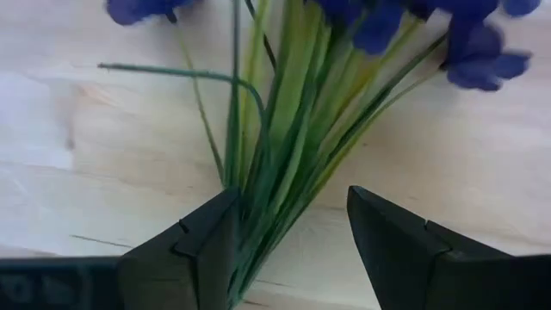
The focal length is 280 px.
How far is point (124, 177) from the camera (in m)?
0.13
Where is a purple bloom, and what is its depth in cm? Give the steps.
Pixel: (479, 65)
Edges: (483, 89), (492, 26)
Size in pixels = sqrt((492 - 483)^2 + (89 - 26)^2) = 64 px
Real size ≈ 2.1 cm
Depth = focal length * real size / size in pixels = 280 * 2.1 / 64 = 9.2 cm
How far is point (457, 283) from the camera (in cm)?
5.2
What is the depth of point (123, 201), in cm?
13.4
